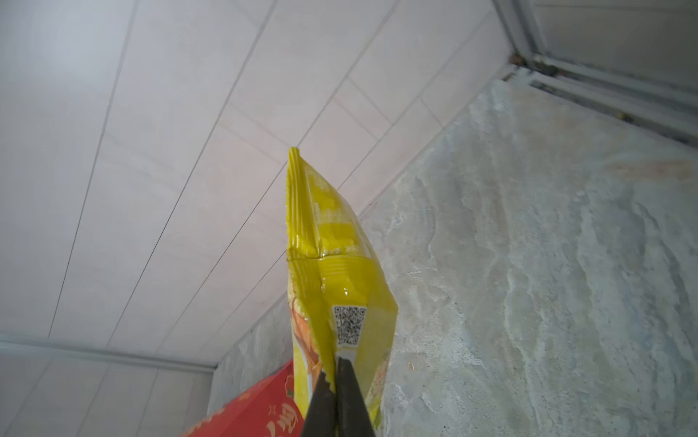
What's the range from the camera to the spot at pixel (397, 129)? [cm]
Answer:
46.7 centimetres
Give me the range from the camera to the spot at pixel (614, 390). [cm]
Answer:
19.6 centimetres
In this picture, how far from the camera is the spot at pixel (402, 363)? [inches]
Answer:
13.5 inches
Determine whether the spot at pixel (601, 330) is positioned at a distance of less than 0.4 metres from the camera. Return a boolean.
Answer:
true
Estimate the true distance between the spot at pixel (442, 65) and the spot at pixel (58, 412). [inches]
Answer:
46.2 inches
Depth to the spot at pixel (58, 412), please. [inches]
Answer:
25.3 inches
